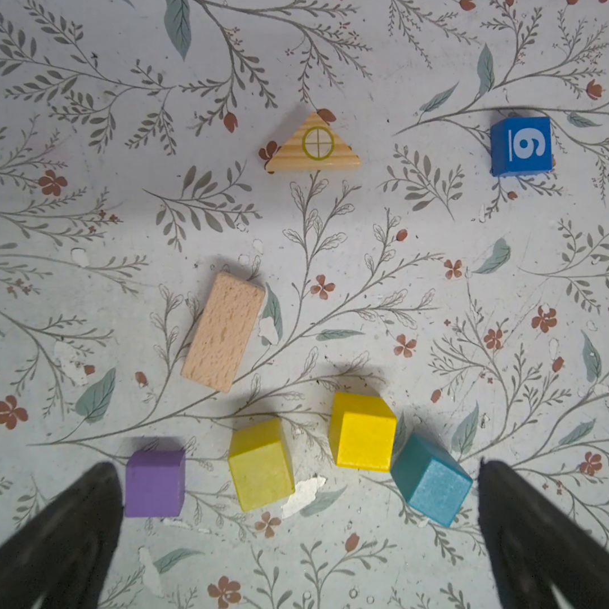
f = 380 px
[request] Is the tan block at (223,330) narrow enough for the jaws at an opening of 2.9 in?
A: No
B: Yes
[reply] B
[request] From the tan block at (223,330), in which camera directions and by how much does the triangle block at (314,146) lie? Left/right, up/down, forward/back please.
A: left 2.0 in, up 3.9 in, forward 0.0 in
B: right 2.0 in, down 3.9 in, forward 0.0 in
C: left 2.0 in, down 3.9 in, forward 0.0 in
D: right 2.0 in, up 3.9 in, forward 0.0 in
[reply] D
